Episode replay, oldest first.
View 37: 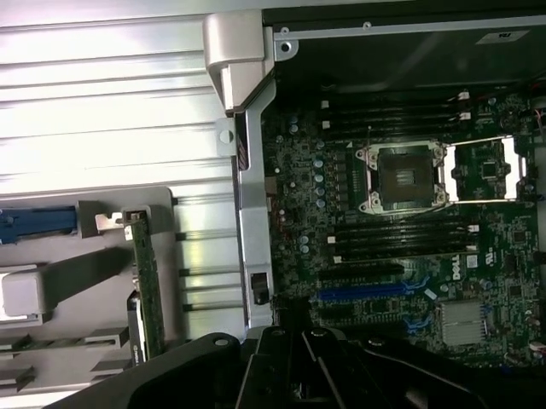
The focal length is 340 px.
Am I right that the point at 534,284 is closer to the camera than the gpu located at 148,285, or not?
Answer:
No.
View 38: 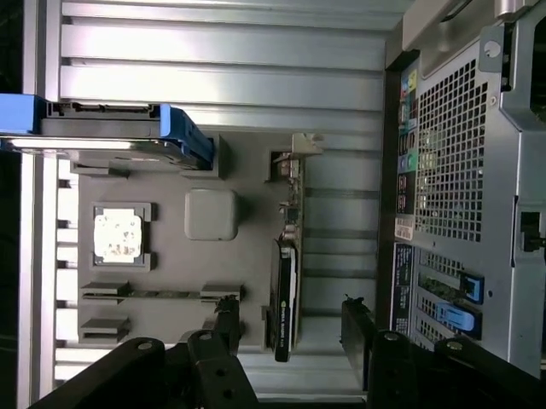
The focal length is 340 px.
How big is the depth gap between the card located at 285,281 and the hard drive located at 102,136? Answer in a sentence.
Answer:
Taking the hard drive located at 102,136 as the reference, the card located at 285,281 is farther away by 78 mm.
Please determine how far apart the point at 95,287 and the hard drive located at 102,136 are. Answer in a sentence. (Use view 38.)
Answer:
Measured in 3D, the distance from the point at 95,287 to the hard drive located at 102,136 is 187 mm.
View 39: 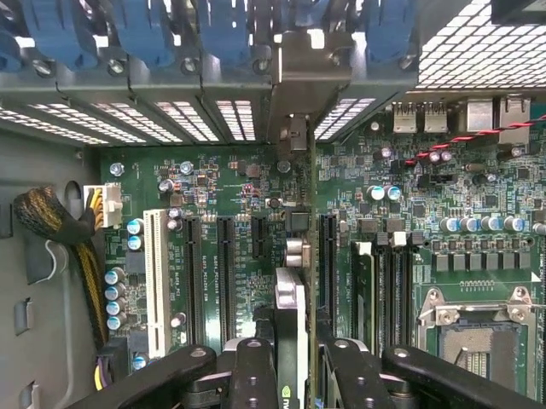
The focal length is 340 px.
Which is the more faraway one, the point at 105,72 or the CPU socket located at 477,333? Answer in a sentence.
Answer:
Between the point at 105,72 and the CPU socket located at 477,333, the more distant from the lens is the CPU socket located at 477,333.
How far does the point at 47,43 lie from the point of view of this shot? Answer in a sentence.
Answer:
The distance between the lens and the point at 47,43 is 82 mm.
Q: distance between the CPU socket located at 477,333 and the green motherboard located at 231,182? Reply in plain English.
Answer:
Straight-line distance, the CPU socket located at 477,333 to the green motherboard located at 231,182: 181 mm.
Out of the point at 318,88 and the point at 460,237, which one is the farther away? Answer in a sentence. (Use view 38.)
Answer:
Looking at the point at 318,88 and the point at 460,237, the one further back is the point at 318,88.
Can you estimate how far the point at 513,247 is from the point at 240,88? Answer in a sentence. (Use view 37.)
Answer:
The vector from the point at 240,88 to the point at 513,247 has a length of 341 mm.
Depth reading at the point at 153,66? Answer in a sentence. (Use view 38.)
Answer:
Relative to the camera, the point at 153,66 sits at a depth of 329 mm.
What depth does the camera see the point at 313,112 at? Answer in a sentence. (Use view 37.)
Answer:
The camera is separated from the point at 313,112 by 349 mm.
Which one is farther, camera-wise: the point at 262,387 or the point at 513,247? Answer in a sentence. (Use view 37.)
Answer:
Depth comparison of the point at 262,387 and the point at 513,247: the farther is the point at 513,247.
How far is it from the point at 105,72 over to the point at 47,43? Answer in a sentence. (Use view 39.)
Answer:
The distance separating the point at 105,72 and the point at 47,43 is roughly 15 mm.
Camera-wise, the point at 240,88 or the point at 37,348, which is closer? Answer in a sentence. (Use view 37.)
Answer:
Between the point at 37,348 and the point at 240,88, the nearer to the camera turns out to be the point at 240,88.
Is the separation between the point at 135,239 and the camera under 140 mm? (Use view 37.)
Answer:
No.
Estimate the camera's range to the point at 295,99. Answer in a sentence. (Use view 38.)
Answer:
Relative to the camera, the point at 295,99 sits at a depth of 329 mm.
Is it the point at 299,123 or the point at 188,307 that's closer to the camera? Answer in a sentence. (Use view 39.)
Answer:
From the camera's viewpoint, the closer of the point at 299,123 and the point at 188,307 is the point at 299,123.
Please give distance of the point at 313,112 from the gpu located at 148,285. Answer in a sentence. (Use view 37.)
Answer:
The straight-line distance between the point at 313,112 and the gpu located at 148,285 is 236 mm.
